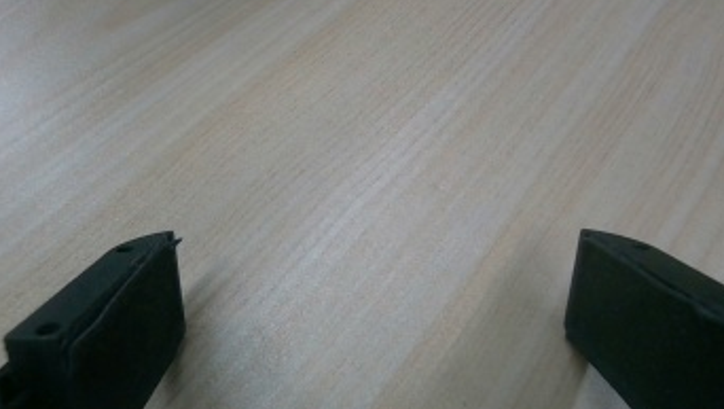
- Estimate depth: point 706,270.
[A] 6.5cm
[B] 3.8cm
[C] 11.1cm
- C
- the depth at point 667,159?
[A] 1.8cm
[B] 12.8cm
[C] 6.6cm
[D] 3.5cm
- B
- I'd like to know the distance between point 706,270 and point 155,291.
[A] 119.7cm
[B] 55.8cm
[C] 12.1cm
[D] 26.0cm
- C
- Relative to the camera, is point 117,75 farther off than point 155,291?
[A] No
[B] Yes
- B
